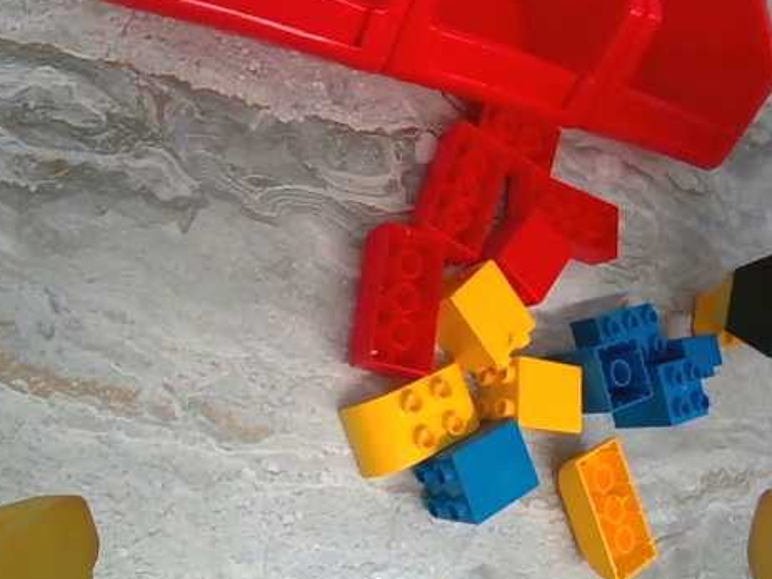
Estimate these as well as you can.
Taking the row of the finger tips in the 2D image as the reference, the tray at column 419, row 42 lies above it.
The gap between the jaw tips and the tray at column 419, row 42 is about 24.5 centimeters.
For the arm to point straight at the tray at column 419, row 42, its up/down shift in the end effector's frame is 4.3 centimeters up.
